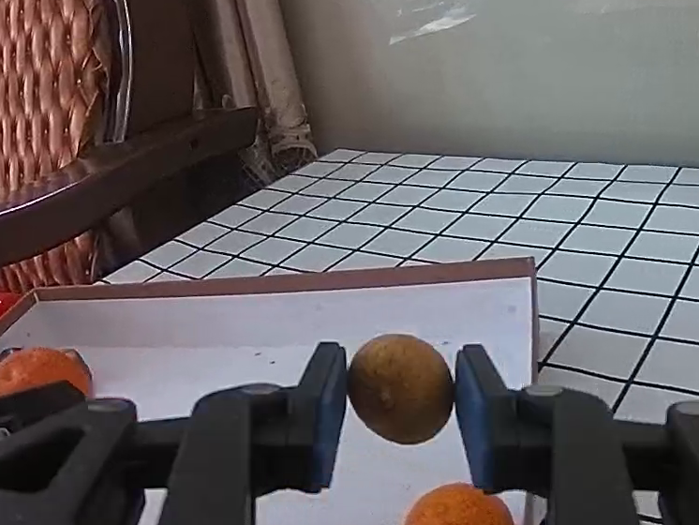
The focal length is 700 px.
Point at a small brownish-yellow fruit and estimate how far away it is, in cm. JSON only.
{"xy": [399, 377], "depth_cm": 12.6}
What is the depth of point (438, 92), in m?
0.691
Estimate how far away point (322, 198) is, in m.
0.620
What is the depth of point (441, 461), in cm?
28.5
